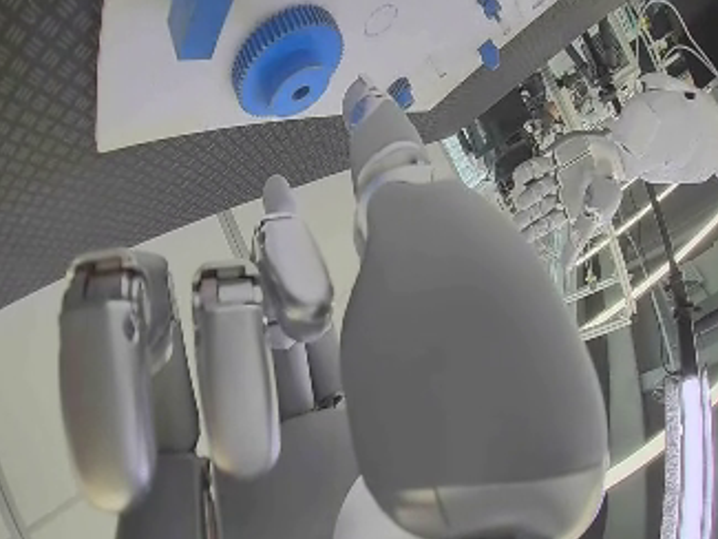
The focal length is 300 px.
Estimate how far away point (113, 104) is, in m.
0.10
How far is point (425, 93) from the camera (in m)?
0.33
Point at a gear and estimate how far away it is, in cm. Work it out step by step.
Position in the image: (288, 60)
Endpoints: (243, 108), (332, 19)
Size in pixels = √((332 - 243)² + (108 - 19)²) = 126 px
True size ≈ 5.4 cm
Distance from the camera = focal length × true size / size in pixels = 300 × 5.4 / 126 = 12.9 cm
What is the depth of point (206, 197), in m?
0.24
